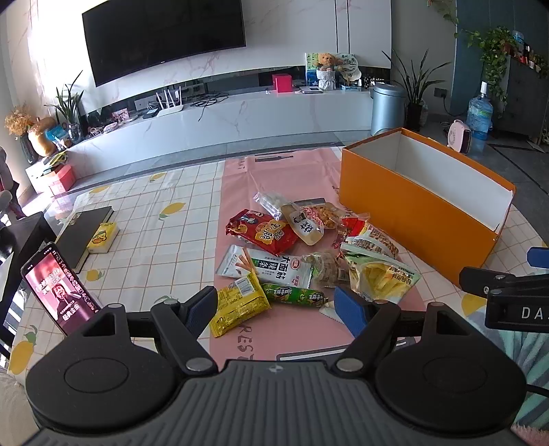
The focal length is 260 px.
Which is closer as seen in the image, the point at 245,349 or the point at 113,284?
the point at 245,349

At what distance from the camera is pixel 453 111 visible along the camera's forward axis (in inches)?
73.78

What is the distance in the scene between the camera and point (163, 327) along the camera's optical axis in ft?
0.249

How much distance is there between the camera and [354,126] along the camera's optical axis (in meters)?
1.735

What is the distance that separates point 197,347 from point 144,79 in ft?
6.842

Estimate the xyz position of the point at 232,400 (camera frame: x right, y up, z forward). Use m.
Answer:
(-0.009, -0.038, 0.047)

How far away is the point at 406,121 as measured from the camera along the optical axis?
1.775 m

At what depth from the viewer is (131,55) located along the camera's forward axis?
1276 millimetres

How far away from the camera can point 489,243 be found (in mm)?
241

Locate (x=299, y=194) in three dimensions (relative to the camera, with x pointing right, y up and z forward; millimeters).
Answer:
(47, 71, 504)

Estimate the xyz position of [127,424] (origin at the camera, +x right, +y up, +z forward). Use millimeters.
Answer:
(-31, -41, 35)

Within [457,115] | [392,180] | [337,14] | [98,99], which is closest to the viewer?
[392,180]

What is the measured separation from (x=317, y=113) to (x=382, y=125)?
46.5 cm

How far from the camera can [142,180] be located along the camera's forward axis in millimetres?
618

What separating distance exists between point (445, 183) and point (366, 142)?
200mm

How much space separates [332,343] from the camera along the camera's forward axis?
0.907ft

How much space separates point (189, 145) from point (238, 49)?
79.3 cm

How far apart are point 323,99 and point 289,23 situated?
64.5cm

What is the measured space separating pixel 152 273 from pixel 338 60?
1896 mm

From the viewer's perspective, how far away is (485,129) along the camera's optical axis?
1646 millimetres

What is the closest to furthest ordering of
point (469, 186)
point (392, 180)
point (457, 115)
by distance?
point (392, 180) → point (469, 186) → point (457, 115)

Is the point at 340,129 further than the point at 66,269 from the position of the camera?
Yes

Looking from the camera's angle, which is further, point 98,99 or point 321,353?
point 98,99
